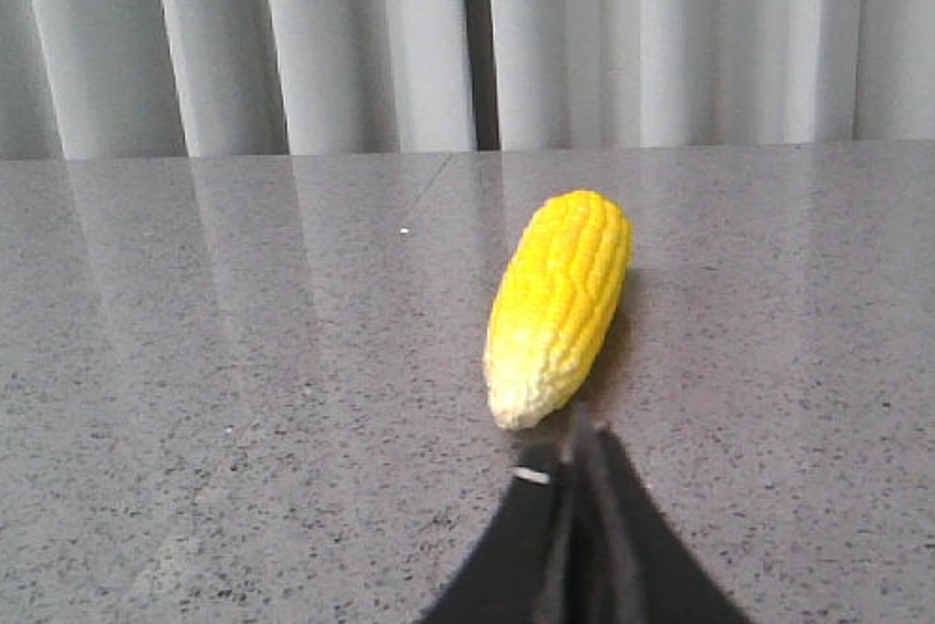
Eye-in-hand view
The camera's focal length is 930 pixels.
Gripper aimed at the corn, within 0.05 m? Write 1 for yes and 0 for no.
0
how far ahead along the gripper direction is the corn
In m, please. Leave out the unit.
0.222
